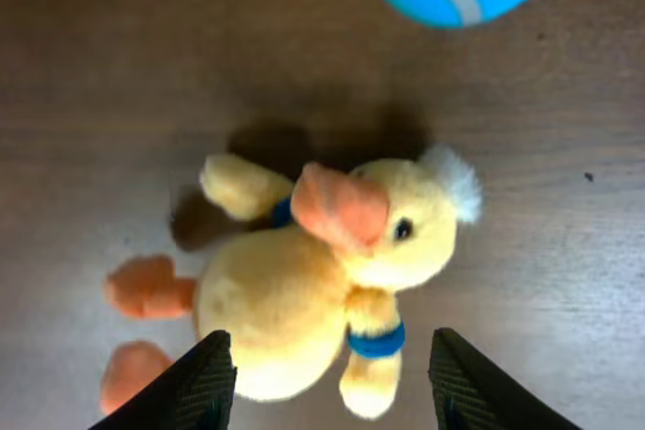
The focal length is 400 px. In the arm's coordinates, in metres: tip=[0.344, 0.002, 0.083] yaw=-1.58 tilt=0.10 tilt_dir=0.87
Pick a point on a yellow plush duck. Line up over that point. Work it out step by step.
Yellow plush duck: at (300, 283)
Going straight down, the gripper lands at: (345, 253)
Error right in the image ≈ -0.015 m
Error up in the image ≈ -0.009 m
Image right, in the arm's axes = (cos(yaw), sin(yaw)) = (cos(-1.58), sin(-1.58)) = (-0.009, -1.000)
Image up, in the arm's axes = (-sin(yaw), cos(yaw)) = (1.000, -0.009)
Move = error right × image right + error up × image up = -0.015 × (-0.009, -1.000) + (-0.009) × (1.000, -0.009) = (-0.009, 0.015) m
New position = tip + move = (0.344, 0.002) + (-0.009, 0.015) = (0.335, 0.017) m
Distance to move = √((-0.009)² + 0.015²) = 0.017 m
Lined up already (within 0.02 m)? 0.017 < 0.02, so yes
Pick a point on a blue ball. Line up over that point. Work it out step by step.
Blue ball: at (442, 4)
Going straight down, the gripper lands at: (345, 253)
Error right in the image ≈ 0.026 m
Error up in the image ≈ 0.077 m
Image right, in the arm's axes = (cos(yaw), sin(yaw)) = (cos(-1.58), sin(-1.58)) = (-0.009, -1.000)
Image up, in the arm's axes = (-sin(yaw), cos(yaw)) = (1.000, -0.009)
Move = error right × image right + error up × image up = 0.026 × (-0.009, -1.000) + 0.077 × (1.000, -0.009) = (0.077, -0.027) m
New position = tip + move = (0.344, 0.002) + (0.077, -0.027) = (0.421, -0.025) m
Distance to move = √(0.077² + (-0.027)²) = 0.082 m
Lined up already (within 0.02 m)? 0.082 ≥ 0.02, so no
